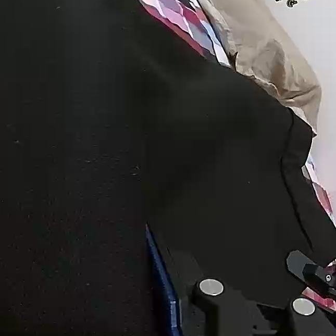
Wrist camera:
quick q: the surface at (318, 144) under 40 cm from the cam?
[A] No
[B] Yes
A

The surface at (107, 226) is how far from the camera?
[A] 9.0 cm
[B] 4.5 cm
A

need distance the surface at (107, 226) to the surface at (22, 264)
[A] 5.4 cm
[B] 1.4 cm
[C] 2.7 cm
C

